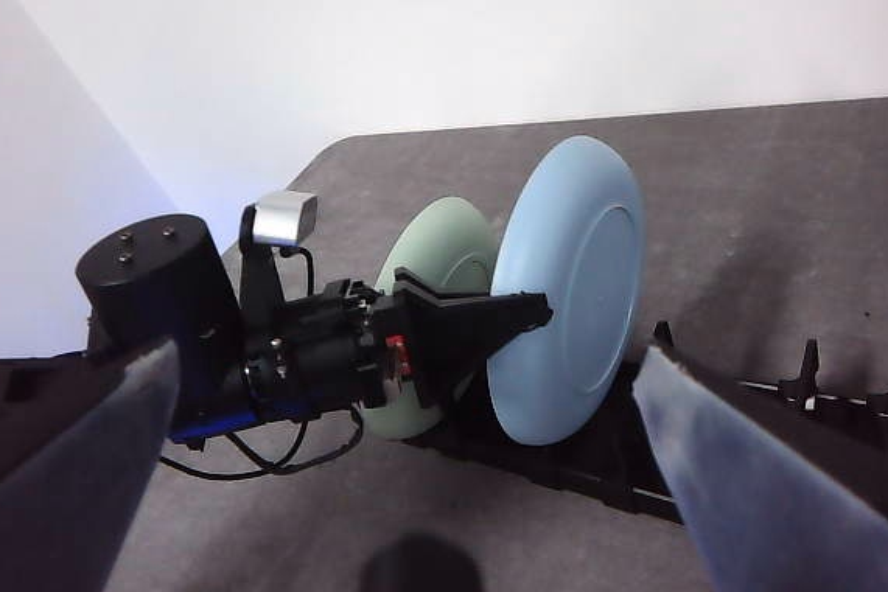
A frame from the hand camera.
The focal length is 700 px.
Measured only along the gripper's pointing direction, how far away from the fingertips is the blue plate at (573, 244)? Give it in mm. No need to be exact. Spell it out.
Two hundred forty-seven millimetres
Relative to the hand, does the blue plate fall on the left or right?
Right
